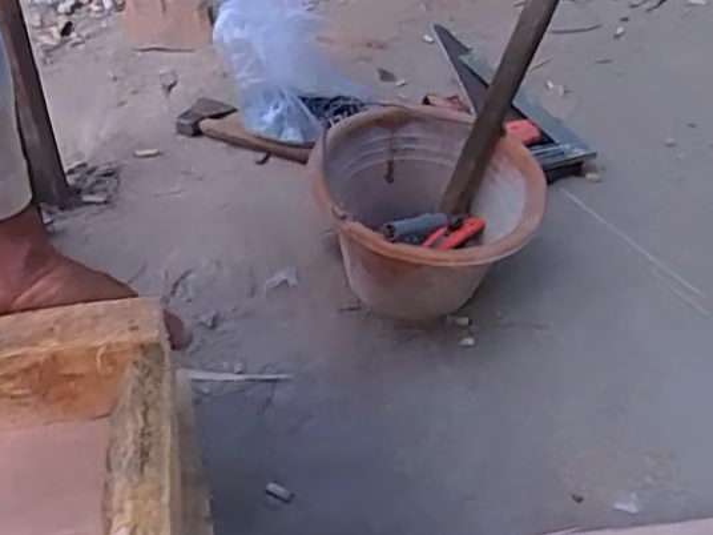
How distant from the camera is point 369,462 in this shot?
73.8 centimetres

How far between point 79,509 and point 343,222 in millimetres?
389

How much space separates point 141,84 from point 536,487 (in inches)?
32.36

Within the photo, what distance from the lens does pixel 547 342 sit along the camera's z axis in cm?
86.3

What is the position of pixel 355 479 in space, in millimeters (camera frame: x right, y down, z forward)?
(0, 201, 719)

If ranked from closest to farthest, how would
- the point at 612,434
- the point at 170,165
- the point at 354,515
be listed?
the point at 354,515
the point at 612,434
the point at 170,165

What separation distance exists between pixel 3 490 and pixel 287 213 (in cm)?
60.9

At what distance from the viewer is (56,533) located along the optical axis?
40.6 cm

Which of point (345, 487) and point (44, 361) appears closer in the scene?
point (44, 361)

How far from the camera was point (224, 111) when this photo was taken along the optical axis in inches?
44.95

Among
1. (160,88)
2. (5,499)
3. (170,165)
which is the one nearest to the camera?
(5,499)

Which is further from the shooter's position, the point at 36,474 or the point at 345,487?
the point at 345,487

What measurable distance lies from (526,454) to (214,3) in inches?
38.00

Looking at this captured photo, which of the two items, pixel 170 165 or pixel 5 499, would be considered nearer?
pixel 5 499

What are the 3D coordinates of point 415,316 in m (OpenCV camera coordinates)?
(0.070, 0.057, 0.895)

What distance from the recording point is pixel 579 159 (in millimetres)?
1042

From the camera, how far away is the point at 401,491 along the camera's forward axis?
69.8 centimetres

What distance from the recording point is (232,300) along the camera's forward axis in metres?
0.881

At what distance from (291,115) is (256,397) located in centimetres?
42.2

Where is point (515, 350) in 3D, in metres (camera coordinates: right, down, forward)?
(0.182, 0.095, 0.861)

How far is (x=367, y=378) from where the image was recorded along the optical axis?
0.824m

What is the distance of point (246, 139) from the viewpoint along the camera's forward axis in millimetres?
1067

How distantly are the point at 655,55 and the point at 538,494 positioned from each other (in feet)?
3.163
